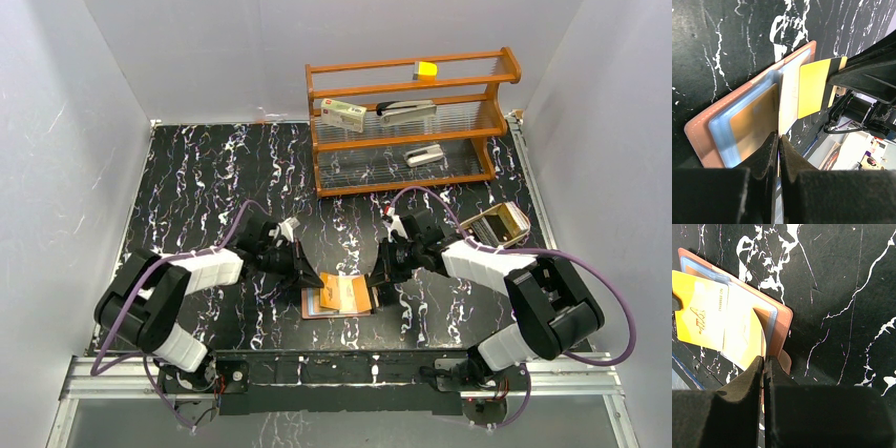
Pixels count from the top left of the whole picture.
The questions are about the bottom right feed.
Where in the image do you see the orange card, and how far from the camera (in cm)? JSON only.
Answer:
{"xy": [700, 317], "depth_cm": 19.0}

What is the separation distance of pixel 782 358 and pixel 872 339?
0.08m

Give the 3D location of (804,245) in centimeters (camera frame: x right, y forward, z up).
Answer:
(1.3, 12.1, 5.9)

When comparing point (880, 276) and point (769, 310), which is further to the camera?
point (769, 310)

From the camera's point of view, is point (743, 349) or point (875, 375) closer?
point (875, 375)

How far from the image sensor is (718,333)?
200mm

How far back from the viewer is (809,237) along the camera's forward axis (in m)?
0.12

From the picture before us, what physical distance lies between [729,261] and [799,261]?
76mm

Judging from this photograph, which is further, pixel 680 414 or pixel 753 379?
pixel 753 379

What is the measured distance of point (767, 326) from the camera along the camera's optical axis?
0.16 m

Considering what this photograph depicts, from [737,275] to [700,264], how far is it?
0.154ft

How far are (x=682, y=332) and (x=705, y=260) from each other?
0.270 feet

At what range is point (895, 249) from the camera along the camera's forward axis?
0.310ft

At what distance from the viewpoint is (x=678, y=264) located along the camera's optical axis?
225mm

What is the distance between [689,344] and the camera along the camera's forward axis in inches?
11.84

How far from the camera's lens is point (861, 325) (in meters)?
0.12

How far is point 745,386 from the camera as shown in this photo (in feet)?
0.27

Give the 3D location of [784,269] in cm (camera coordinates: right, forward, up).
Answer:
(0.0, 13.7, 5.0)
